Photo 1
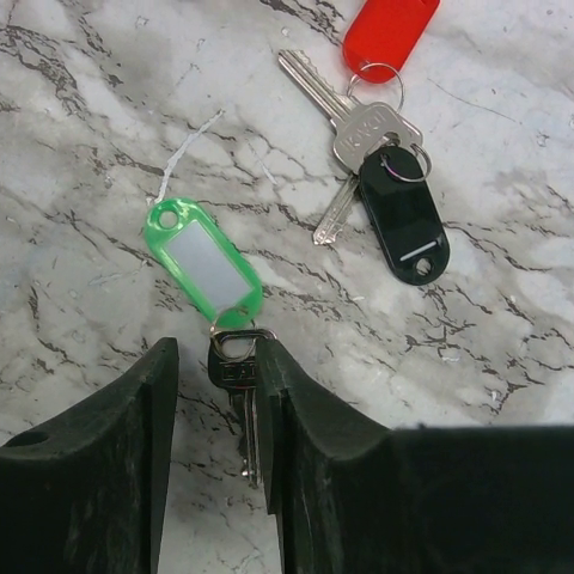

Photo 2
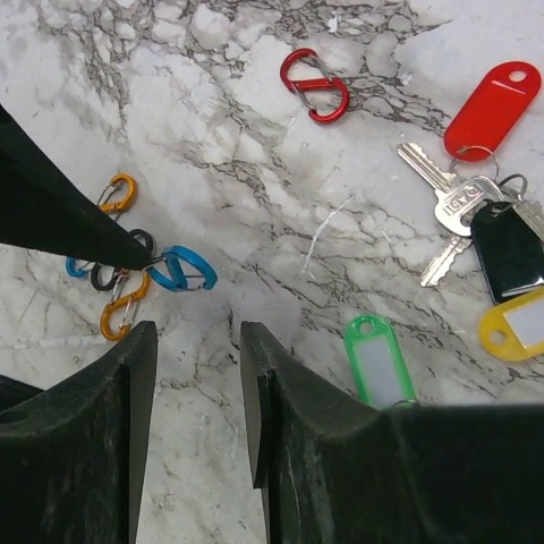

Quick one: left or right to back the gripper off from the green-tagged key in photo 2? Left
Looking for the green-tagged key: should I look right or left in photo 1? Left
